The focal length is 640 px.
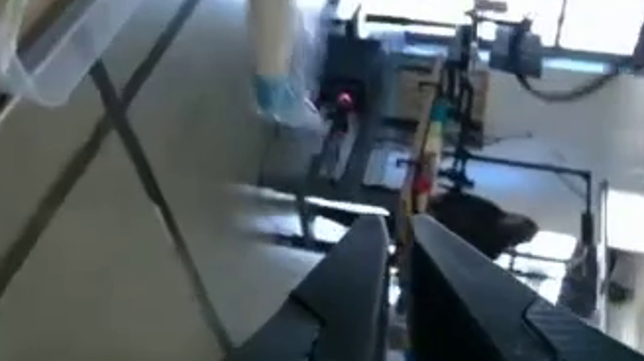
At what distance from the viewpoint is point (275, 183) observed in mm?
3592

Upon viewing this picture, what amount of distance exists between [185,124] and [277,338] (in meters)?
2.665

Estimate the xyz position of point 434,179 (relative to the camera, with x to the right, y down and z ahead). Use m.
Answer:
(0.653, -0.010, 3.684)

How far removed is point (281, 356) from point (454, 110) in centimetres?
415.3

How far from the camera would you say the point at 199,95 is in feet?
8.969

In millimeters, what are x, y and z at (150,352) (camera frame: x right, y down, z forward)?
(-698, 697, 2685)

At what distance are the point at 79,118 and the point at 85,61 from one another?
1537 millimetres

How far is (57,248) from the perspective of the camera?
2008 millimetres

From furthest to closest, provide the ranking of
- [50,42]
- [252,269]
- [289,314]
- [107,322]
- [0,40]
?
[252,269] > [107,322] > [50,42] > [0,40] > [289,314]

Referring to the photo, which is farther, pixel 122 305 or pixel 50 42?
pixel 122 305

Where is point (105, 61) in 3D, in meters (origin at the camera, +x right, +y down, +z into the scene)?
(-0.702, -0.387, 2.079)

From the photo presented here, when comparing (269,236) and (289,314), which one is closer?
(289,314)

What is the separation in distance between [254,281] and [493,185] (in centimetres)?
176.9

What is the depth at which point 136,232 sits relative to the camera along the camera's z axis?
2425mm

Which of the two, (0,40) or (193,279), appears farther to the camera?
(193,279)

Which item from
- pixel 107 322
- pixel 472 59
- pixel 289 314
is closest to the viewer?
pixel 289 314

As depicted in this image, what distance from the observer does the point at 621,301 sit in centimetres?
452.3

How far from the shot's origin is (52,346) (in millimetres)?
2067

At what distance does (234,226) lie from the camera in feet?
10.973

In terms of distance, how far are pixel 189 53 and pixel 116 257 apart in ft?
2.809

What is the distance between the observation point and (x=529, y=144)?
4395mm

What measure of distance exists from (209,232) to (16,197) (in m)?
1.299

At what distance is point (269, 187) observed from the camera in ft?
11.817
